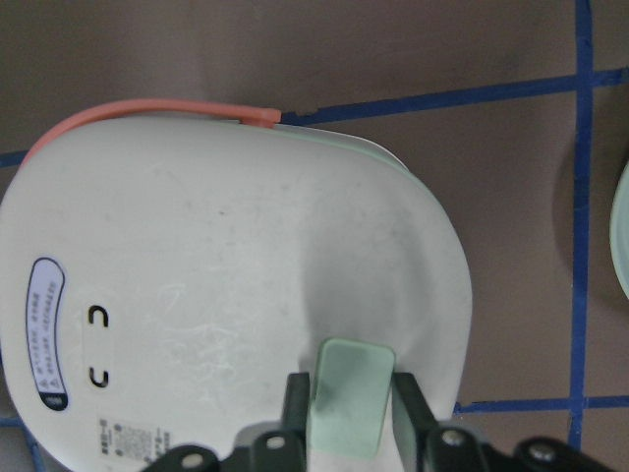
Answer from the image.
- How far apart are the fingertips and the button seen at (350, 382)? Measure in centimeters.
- about 0.8 centimeters
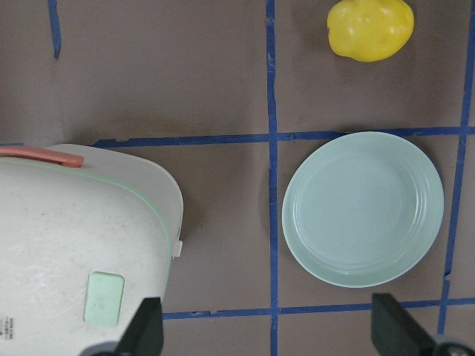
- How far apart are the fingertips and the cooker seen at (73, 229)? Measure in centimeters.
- about 15.9 centimeters
